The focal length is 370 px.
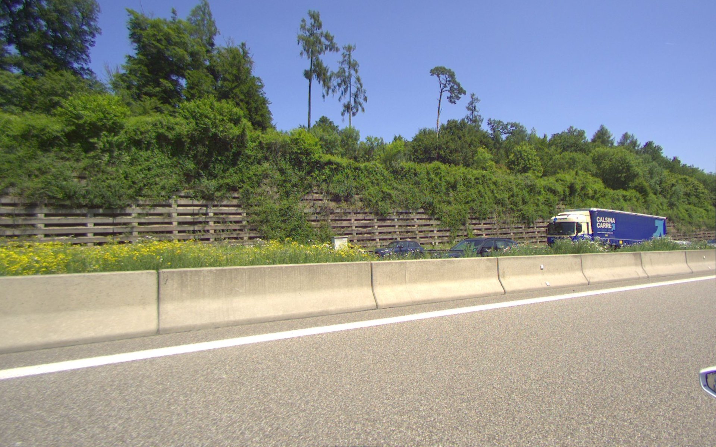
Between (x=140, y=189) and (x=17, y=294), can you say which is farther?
(x=140, y=189)

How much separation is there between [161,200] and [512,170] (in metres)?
47.5

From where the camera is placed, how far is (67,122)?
77.1 feet

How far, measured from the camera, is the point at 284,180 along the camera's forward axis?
30.5 m

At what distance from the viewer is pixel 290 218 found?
97.6ft

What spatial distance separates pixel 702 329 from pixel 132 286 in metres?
8.36

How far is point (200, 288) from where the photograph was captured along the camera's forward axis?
211 inches

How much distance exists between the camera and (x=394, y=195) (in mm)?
36030

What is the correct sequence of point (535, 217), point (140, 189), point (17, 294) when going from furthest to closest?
point (535, 217) → point (140, 189) → point (17, 294)

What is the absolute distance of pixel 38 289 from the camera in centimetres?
442

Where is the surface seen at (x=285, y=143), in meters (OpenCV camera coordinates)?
(-6.35, -6.69, 30.86)

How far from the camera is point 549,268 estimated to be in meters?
9.76

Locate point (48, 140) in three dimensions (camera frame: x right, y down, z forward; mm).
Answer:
(-19698, -5161, 23146)

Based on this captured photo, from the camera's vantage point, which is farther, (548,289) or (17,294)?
(548,289)

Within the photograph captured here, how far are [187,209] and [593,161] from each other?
73.9m

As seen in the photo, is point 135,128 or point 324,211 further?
point 324,211

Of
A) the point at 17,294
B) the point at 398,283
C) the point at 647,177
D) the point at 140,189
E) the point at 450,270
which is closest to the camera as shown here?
the point at 17,294

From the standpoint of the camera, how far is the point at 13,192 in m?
21.7

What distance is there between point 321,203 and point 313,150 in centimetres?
462

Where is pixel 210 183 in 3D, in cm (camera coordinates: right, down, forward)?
(-1113, -305, 2711)

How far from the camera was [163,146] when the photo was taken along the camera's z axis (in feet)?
86.5

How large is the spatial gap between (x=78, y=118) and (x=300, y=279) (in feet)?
83.0

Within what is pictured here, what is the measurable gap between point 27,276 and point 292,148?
91.5ft
